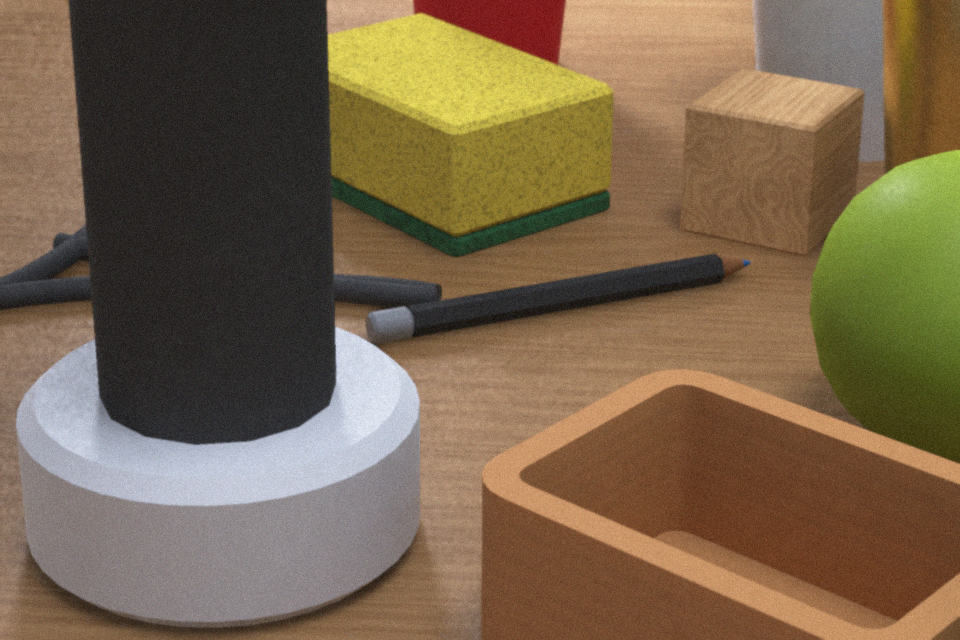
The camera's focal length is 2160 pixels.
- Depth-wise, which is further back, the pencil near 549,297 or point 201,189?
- the pencil near 549,297
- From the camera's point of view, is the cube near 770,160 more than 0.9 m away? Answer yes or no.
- no
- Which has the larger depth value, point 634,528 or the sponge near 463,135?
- the sponge near 463,135
